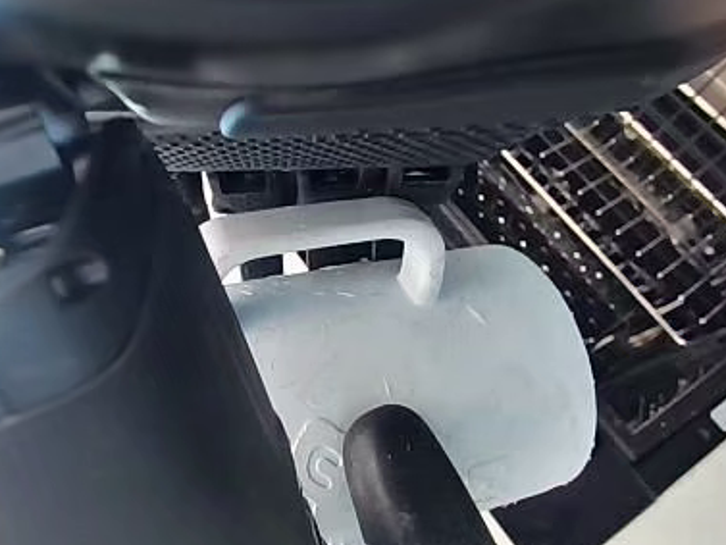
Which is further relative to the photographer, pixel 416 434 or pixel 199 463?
pixel 416 434

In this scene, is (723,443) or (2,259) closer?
(2,259)

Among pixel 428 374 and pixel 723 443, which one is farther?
pixel 723 443

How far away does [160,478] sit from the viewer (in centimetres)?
5.8

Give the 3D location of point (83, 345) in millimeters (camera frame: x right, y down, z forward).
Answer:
(-25, 7, 50)

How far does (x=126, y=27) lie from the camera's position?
1.71 inches

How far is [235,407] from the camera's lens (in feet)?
0.216

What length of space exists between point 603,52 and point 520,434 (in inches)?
3.94

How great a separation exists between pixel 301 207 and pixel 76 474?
7.3cm

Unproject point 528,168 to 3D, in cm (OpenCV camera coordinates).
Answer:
(14.5, -9.4, 55.0)

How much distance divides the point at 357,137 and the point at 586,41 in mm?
31

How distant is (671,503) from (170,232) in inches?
16.59

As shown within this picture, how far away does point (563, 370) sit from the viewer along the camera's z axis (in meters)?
0.143

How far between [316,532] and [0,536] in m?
0.047

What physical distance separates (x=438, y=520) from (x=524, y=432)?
0.110ft

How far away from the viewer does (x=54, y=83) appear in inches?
1.86

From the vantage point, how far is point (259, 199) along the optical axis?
0.393ft

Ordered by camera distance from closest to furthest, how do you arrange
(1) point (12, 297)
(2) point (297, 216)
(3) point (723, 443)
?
(1) point (12, 297) → (2) point (297, 216) → (3) point (723, 443)

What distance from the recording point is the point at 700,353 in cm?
46.1

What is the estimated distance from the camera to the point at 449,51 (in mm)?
51

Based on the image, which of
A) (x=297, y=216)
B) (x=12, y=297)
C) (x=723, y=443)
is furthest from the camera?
(x=723, y=443)

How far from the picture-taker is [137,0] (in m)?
0.042

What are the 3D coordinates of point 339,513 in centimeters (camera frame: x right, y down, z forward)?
(-0.5, 4.9, 12.1)
